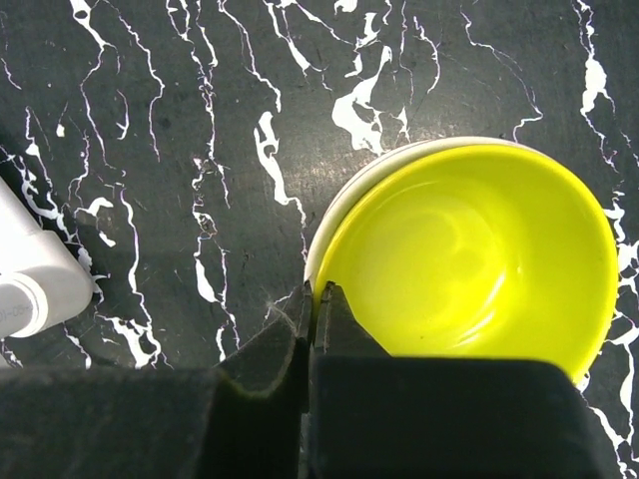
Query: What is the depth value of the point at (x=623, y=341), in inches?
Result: Estimated at 9.3 in.
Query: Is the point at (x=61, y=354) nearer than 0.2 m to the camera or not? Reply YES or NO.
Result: NO.
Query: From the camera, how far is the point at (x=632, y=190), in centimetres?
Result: Close to 22.5 cm.
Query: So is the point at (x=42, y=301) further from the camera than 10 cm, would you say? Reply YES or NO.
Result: YES.
